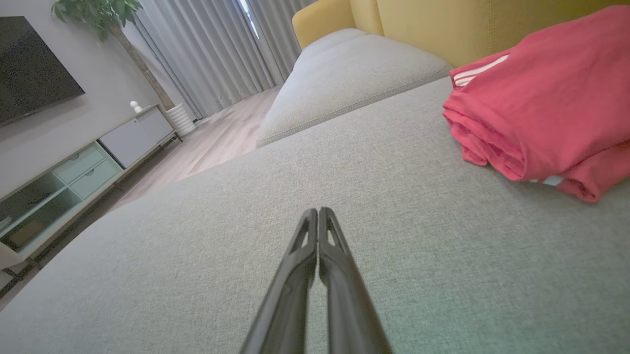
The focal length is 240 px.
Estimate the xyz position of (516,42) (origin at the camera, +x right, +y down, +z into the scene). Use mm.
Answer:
(391, -300, 451)

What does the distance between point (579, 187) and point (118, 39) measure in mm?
3839

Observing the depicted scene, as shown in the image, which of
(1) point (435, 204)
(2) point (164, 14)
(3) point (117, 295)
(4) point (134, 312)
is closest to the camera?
(1) point (435, 204)

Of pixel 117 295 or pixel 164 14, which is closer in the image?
pixel 117 295

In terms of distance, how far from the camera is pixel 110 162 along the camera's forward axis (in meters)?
2.01

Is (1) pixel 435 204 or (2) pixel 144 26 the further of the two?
(2) pixel 144 26

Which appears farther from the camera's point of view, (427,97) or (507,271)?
(427,97)

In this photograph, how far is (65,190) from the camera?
65.67 inches

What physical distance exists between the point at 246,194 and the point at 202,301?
0.447 feet

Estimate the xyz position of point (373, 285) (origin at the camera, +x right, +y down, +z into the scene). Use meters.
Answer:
(0.039, 0.060, 0.161)

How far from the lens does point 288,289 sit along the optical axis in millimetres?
66

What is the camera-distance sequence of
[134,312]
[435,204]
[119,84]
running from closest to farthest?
[435,204] < [134,312] < [119,84]

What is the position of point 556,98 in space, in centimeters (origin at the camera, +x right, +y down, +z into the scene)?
(18.1, -7.3, 17.3)

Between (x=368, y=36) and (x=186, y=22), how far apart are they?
10.019 feet

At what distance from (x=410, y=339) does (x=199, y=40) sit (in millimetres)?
4082

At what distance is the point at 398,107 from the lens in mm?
350

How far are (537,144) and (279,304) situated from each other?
0.648 feet

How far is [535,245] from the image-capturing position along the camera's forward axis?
0.462 feet

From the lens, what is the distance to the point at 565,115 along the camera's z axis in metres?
0.16

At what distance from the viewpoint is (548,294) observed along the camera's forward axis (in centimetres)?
12.3

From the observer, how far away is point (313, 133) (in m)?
0.40

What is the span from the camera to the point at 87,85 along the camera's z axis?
2.31 metres

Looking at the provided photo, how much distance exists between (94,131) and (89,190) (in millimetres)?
844
